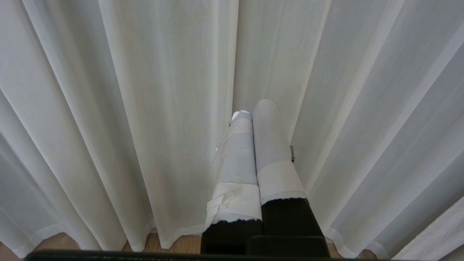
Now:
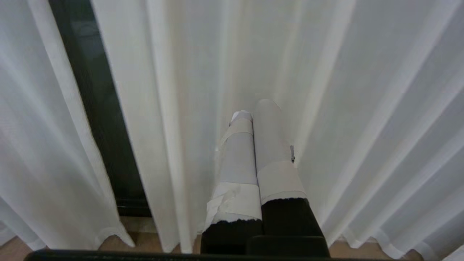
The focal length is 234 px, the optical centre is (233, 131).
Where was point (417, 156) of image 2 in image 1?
[350, 156]
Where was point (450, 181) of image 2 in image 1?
[388, 181]
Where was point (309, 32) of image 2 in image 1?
[206, 30]
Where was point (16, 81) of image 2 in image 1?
out of view
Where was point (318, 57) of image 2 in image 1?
[220, 54]
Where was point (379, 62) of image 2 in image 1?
[287, 59]
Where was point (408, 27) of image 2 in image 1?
[305, 23]
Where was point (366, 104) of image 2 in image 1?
[283, 102]
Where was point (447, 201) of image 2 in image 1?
[388, 201]
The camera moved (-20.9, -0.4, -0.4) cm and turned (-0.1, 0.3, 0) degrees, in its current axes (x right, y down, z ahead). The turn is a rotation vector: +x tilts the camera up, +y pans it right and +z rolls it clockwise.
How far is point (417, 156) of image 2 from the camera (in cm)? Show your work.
Match in image 1: (350, 156)
Lens distortion: small
Corrected for the turn = (350, 156) rotated by (0.1, -0.3, 0) degrees = (348, 156)
Disparity in x = 348 - 417 = -69 px
Pixels from centre = 348 - 233 = 115 px
Depth = (focal length · move right - pixels from centre · move ahead) / disparity = (234 · (-20.9) - 115 · (-0.4)) / (-69) = (-4890.6 - (-46)) / (-69) = -4844.6 / (-69) = 70.2 cm
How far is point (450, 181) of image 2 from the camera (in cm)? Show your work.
Match in image 1: (388, 181)
Lens distortion: small
Corrected for the turn = (388, 181) rotated by (0.1, -0.3, 0) degrees = (386, 180)
Disparity in x = 386 - 450 = -64 px
Pixels from centre = 386 - 233 = 153 px
Depth = (focal length · move right - pixels from centre · move ahead) / disparity = (234 · (-20.9) - 153 · (-0.4)) / (-64) = (-4890.6 - (-61.2)) / (-64) = -4829.4 / (-64) = 75.5 cm
